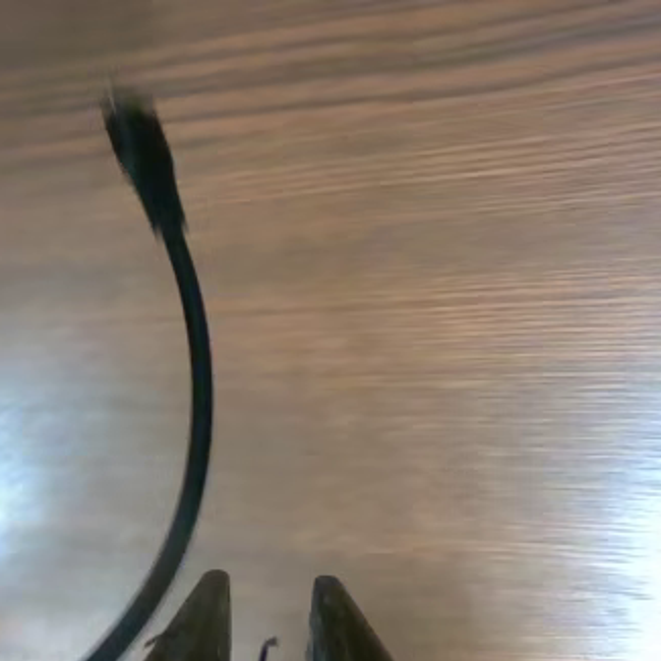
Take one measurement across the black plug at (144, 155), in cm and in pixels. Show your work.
Real size: about 5.9 cm
Edges: (118, 90), (175, 232)
Size in the image = sqrt((175 - 118)^2 + (232 - 90)^2) = 153 px
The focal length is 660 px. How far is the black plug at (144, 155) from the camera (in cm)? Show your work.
Depth = focal length * real size / size in the image = 660 * 5.9 / 153 = 25.5 cm
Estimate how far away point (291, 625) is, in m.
0.310
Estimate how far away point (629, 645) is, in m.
0.265
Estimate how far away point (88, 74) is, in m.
0.260
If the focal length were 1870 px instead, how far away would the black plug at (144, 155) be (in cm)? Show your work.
Depth = focal length * real size / size in the image = 1870 * 5.9 / 153 = 72.1 cm
